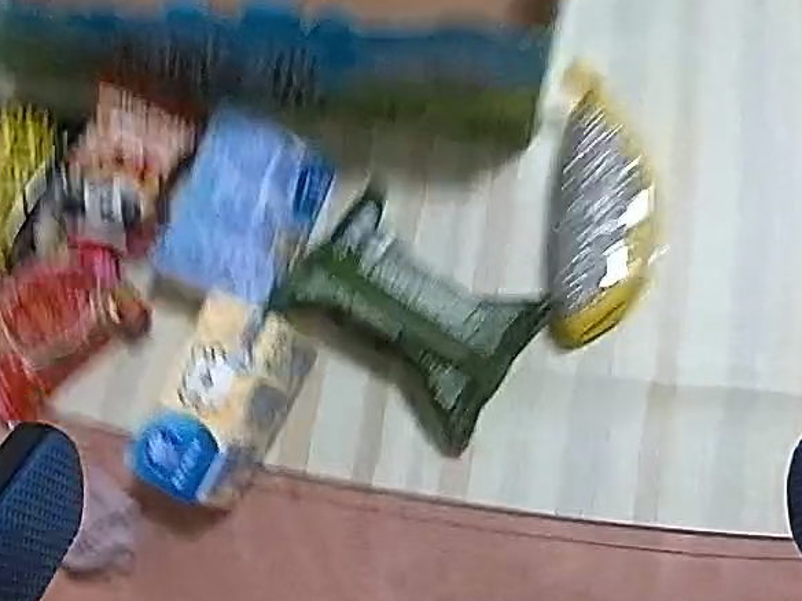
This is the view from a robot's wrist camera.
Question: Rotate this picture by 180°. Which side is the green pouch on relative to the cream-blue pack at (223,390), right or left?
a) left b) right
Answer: a)

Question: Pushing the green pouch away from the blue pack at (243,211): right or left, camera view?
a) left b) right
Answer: b)

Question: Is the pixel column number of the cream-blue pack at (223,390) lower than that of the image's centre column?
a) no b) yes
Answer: b)

